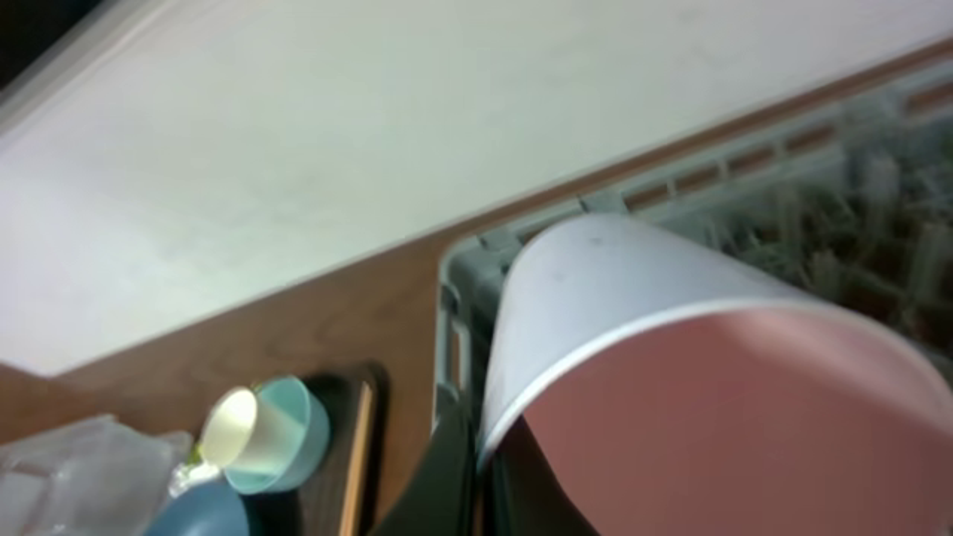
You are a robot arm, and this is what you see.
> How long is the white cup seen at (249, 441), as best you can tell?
9.7 centimetres
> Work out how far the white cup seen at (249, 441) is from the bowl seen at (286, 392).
8.1 centimetres
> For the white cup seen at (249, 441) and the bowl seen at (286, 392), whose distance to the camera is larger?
The bowl
